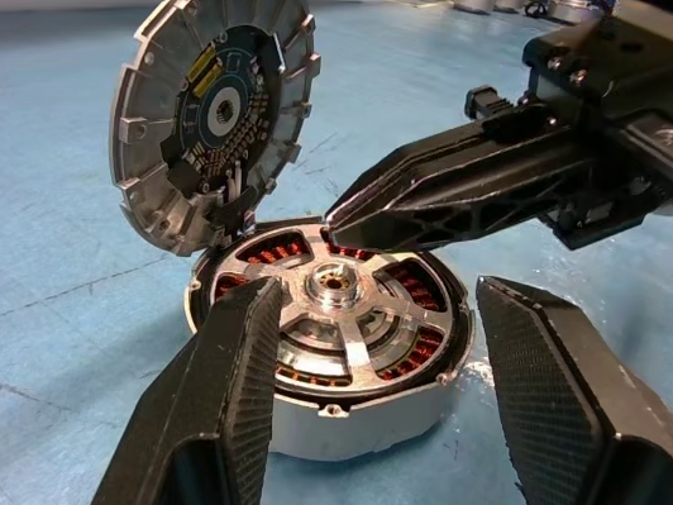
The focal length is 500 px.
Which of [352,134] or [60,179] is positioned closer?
[60,179]

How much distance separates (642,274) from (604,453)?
9.47 inches

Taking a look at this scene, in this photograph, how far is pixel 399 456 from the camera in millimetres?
155

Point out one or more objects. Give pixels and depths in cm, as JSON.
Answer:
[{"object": "spoked rotor", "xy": [371, 324], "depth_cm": 15.7}, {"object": "motor housing", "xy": [351, 422], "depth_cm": 13.3}, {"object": "lid", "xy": [218, 98], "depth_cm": 15.0}]

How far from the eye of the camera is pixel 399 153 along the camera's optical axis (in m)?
0.15

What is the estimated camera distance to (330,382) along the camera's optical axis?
0.454 ft

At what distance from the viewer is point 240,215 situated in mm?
181

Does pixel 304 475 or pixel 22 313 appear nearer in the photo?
pixel 304 475

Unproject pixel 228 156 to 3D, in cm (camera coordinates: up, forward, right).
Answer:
(3.3, 16.8, -3.7)

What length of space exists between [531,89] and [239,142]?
0.313ft

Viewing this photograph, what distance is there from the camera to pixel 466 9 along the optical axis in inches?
37.26

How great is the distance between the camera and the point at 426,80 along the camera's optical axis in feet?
1.74

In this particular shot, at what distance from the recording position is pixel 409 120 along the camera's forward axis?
1.374ft

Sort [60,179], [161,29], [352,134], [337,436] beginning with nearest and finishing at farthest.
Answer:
[161,29]
[337,436]
[60,179]
[352,134]

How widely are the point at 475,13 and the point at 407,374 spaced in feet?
3.24

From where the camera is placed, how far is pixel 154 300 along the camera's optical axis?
7.79 inches

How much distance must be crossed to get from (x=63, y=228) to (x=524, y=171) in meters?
0.20

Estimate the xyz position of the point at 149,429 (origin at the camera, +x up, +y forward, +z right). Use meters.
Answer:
(-0.023, 0.063, -0.024)
